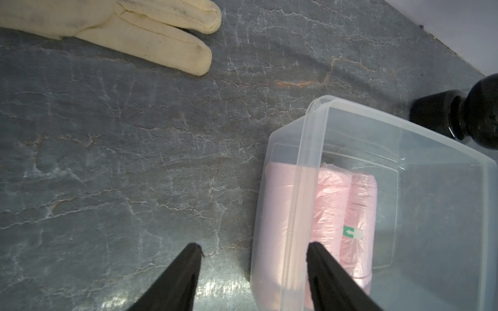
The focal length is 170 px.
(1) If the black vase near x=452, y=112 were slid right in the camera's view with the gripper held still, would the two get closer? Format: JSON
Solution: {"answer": "no"}
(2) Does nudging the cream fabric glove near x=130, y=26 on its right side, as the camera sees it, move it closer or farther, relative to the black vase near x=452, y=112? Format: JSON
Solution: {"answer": "farther"}
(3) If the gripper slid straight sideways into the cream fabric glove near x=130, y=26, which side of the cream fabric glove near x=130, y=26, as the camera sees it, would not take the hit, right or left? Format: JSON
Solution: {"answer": "left"}
